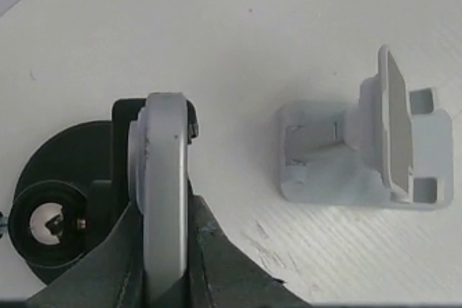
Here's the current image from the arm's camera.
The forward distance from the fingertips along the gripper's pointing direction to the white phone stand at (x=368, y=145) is 7.8 cm.
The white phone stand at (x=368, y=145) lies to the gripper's right.
